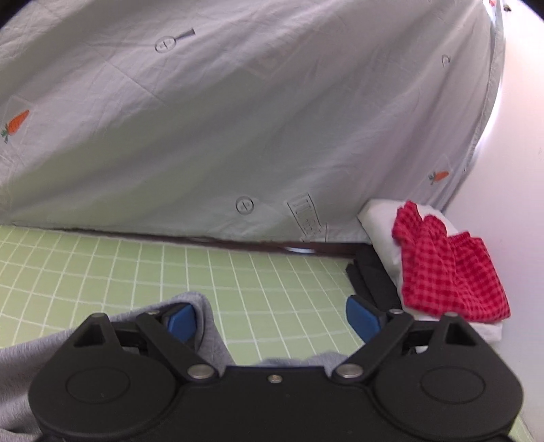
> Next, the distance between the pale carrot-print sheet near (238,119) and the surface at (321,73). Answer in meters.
0.136 metres.
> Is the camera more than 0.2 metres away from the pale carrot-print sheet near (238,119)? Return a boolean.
True
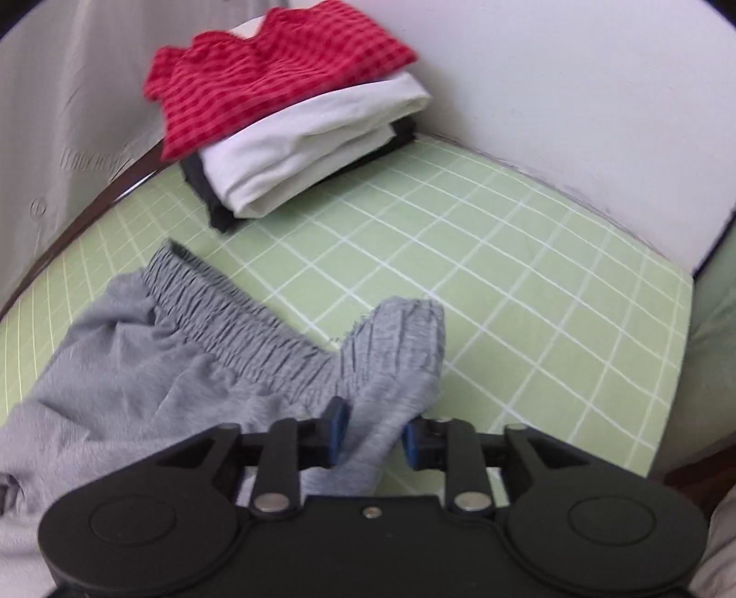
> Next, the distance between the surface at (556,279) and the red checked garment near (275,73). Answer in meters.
0.308 metres.
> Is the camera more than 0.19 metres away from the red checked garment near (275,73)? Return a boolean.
True
